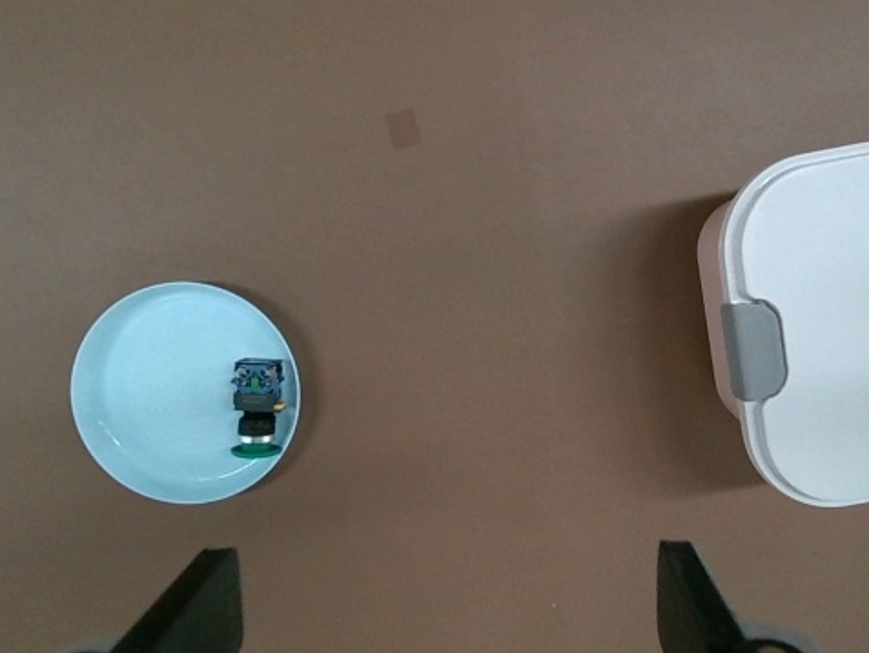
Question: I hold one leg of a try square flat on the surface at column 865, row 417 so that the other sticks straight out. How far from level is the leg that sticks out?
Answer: 88 degrees

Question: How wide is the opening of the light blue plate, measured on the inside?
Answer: 16.6 cm

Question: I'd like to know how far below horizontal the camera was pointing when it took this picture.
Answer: 82 degrees

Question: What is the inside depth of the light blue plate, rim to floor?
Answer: 1.6 cm

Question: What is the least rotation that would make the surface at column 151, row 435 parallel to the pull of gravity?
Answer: 87 degrees

